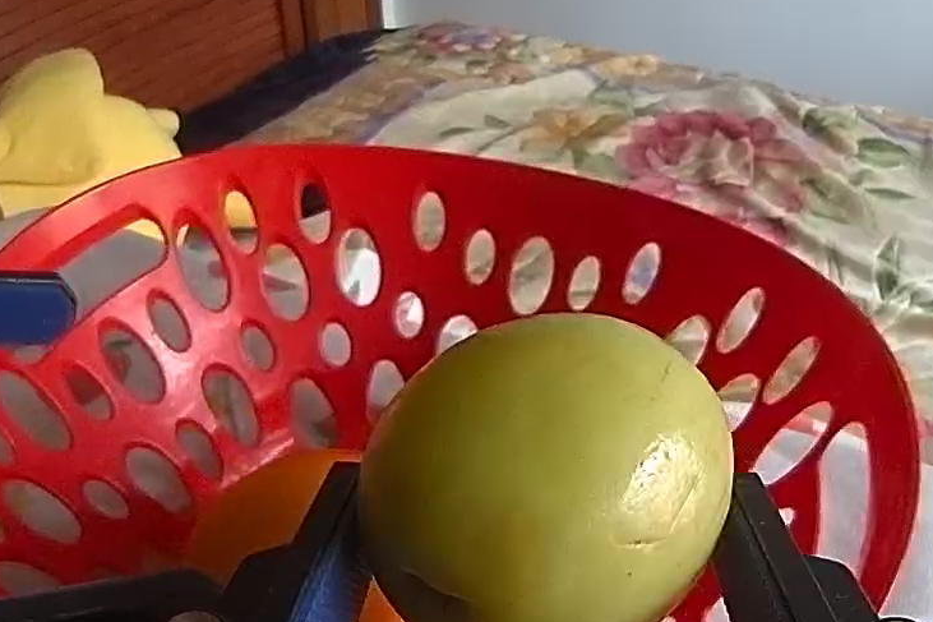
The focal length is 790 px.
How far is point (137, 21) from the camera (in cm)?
91.1
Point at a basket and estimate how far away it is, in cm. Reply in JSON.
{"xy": [262, 298], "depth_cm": 26.1}
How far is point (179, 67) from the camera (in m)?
1.01
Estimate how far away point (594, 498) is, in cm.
8.6
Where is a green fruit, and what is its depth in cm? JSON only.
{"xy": [546, 488], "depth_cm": 8.6}
